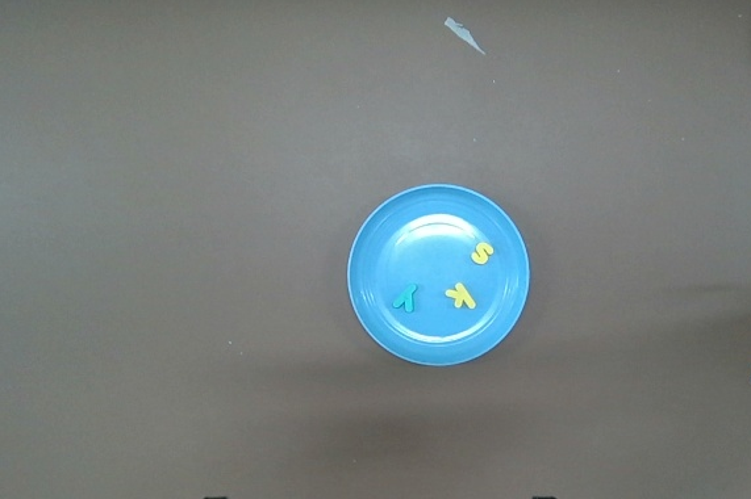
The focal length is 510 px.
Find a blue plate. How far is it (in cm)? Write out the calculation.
Position in the image: (438, 258)
Endpoints: (347, 275), (528, 275)
Size in the image = 528 - 347 = 181 px
Physical size ≈ 19.6 cm
Depth = focal length * physical size / size in the image = 510 * 19.6 / 181 = 55.2 cm
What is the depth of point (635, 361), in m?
0.590
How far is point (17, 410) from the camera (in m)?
0.599
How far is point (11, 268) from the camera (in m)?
0.577
